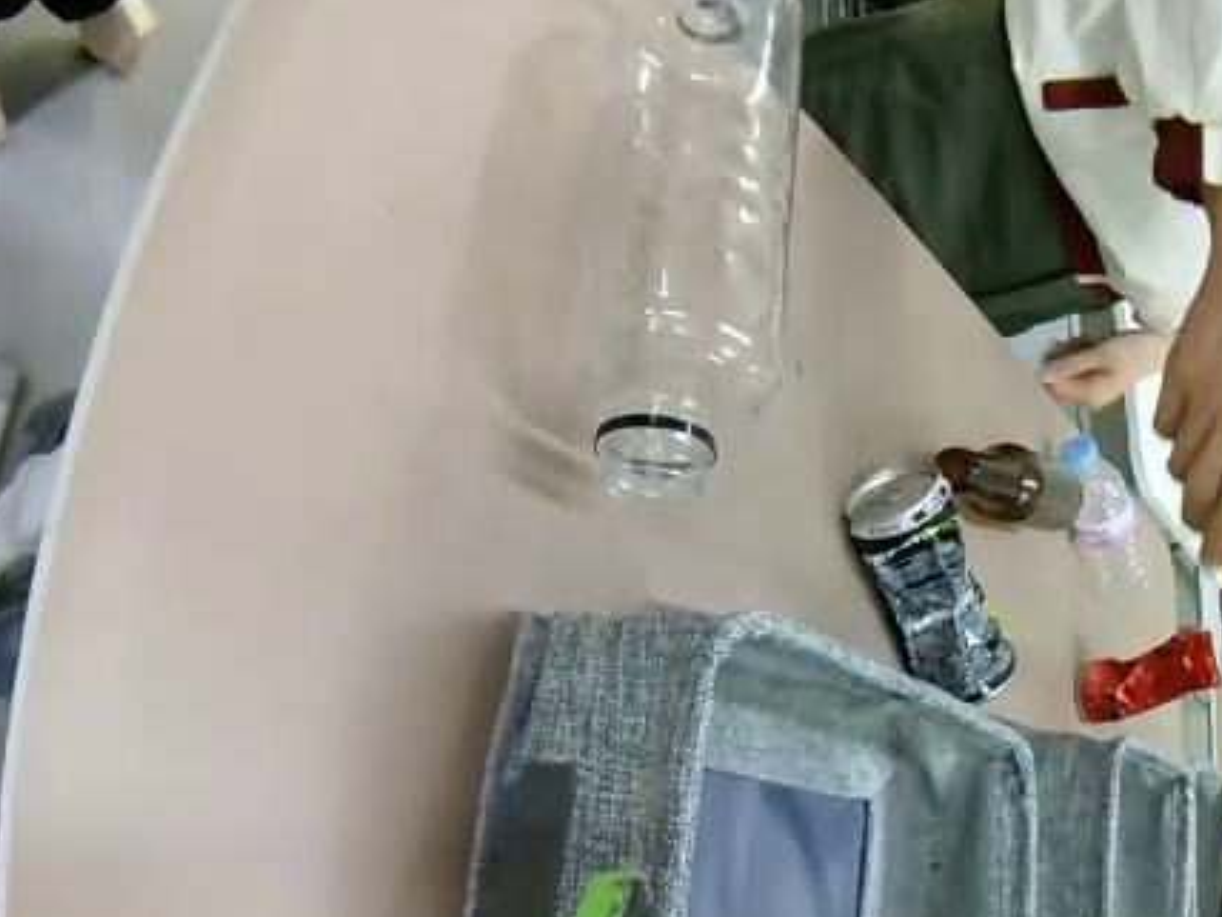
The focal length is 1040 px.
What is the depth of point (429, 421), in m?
0.315
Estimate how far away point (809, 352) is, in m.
0.522
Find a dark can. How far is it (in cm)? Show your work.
Pixel: (903, 509)
Edge pixels: (883, 604), (968, 571)
Span in the image = √((968 − 883)² + (604 − 571)²) = 91 px
True span ≈ 4.8 cm
Depth = focal length × true span ÷ span in the image = 1040 × 4.8 ÷ 91 = 54.9 cm
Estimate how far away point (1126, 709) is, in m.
0.825
